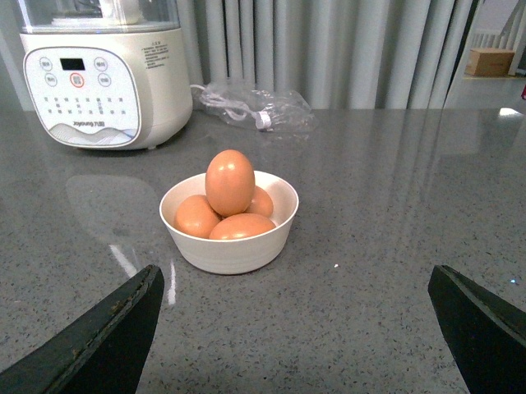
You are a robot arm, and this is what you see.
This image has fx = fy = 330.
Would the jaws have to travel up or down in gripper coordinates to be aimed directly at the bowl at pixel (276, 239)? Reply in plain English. It's down in the gripper's frame.
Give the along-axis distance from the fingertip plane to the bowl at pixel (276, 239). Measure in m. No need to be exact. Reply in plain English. It's 0.13 m.
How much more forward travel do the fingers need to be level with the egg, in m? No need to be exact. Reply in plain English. I'd say 0.16 m.
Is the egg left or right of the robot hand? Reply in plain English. I'd say left.
